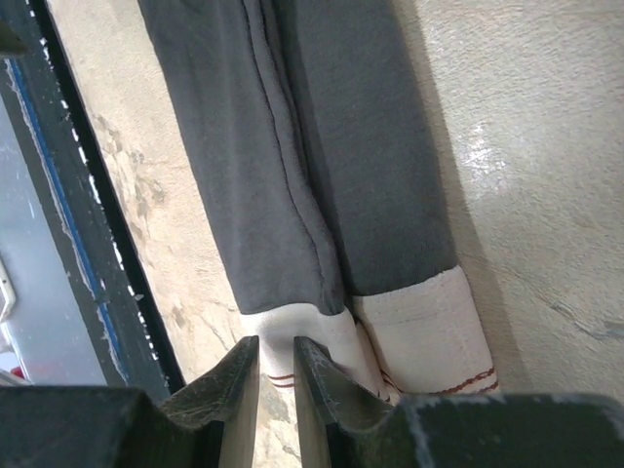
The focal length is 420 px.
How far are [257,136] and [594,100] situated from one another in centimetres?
8.8

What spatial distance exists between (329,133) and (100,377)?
0.337m

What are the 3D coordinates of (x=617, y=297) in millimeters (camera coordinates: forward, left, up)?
(95, -65, -14)

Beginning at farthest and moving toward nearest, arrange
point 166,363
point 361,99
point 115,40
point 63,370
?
point 63,370
point 166,363
point 115,40
point 361,99

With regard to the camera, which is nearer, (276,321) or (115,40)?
(276,321)

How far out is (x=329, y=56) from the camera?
0.386 feet

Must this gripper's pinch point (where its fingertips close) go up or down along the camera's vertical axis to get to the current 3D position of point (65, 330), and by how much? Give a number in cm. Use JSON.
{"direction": "down", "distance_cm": 5.6}

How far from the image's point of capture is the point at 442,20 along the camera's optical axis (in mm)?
102

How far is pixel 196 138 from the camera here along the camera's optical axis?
159mm

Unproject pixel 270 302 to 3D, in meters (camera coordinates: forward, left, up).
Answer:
(0.149, 0.015, -0.024)

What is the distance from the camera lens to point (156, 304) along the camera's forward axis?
0.837ft

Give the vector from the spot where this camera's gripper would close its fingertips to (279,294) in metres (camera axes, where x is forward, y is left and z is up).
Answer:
(0.001, -0.002, 0.017)

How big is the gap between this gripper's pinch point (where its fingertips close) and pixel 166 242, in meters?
0.108

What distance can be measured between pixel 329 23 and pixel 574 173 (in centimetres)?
7.1

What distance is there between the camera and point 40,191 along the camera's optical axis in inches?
12.83

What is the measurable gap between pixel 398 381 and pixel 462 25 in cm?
9.8

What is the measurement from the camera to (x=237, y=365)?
0.105 metres

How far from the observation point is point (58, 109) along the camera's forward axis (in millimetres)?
266

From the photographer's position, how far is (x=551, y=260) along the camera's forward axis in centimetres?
10.2

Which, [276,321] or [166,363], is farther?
[166,363]

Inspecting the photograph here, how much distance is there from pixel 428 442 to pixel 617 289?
0.085 m

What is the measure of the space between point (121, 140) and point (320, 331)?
0.163 m

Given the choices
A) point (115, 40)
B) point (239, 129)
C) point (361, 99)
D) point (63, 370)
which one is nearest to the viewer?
point (361, 99)

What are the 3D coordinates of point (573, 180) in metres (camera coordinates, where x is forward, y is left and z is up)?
(0.094, -0.056, 0.011)

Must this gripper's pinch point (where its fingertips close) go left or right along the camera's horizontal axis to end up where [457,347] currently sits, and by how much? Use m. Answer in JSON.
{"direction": "right", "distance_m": 0.052}

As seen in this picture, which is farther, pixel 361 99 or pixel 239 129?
pixel 239 129

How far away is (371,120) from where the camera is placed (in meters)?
0.115
